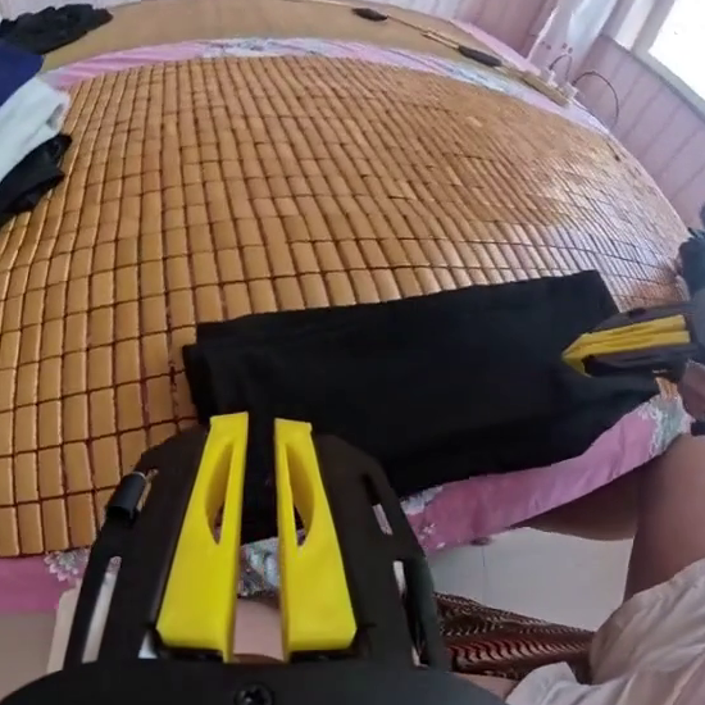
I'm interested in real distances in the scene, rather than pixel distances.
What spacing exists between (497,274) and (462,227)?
0.326 feet

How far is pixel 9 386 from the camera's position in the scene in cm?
28.2

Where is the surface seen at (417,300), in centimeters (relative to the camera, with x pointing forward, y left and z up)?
(45.0, -8.0, 6.4)

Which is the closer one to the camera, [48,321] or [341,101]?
[48,321]

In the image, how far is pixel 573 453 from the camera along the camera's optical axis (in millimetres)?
432

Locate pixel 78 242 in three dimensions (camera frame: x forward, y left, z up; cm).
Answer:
(39.1, 35.8, 16.8)

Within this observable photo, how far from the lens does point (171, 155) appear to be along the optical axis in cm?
51.2

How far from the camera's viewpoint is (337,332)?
395 millimetres

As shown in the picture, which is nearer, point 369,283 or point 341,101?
point 369,283

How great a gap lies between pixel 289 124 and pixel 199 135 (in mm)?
171

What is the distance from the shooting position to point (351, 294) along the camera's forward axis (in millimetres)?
449

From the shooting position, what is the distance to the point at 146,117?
0.570 m

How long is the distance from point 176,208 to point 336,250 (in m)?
0.235

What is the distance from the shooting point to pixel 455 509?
0.379 metres

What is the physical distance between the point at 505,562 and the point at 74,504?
135.5 cm

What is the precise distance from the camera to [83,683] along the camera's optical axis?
2.9 centimetres

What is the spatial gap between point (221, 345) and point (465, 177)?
599 mm

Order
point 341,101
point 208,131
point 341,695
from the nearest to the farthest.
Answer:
point 341,695, point 208,131, point 341,101

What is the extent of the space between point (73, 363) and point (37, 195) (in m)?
0.344

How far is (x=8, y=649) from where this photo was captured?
1.513ft

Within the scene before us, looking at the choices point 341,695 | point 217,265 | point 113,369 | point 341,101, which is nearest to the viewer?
point 341,695

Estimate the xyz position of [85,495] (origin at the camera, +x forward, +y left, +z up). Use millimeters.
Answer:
(263, 255, -132)

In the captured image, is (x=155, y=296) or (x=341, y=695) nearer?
(x=341, y=695)
